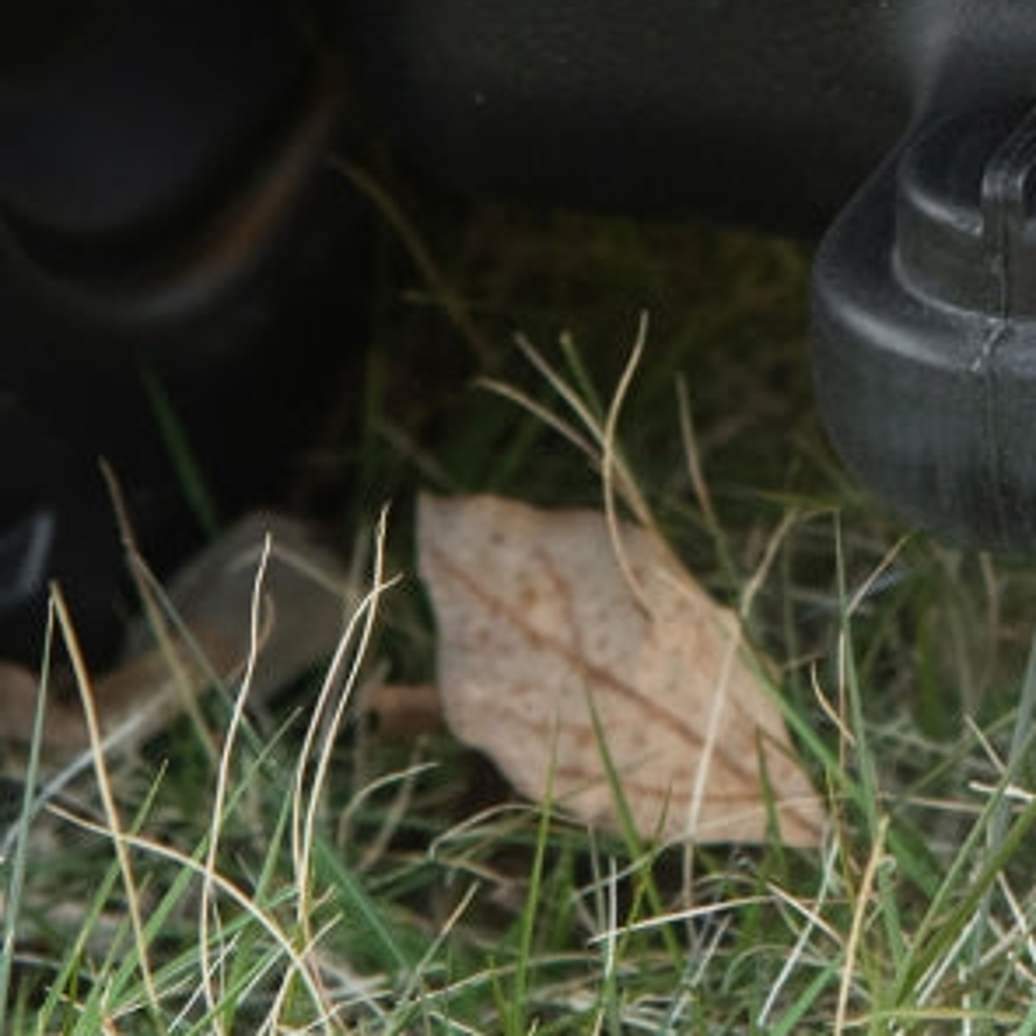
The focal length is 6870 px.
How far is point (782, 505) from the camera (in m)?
0.900
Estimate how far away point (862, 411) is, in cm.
72.9
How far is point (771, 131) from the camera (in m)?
0.777
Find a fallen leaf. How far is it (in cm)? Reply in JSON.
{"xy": [607, 677], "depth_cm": 85.2}
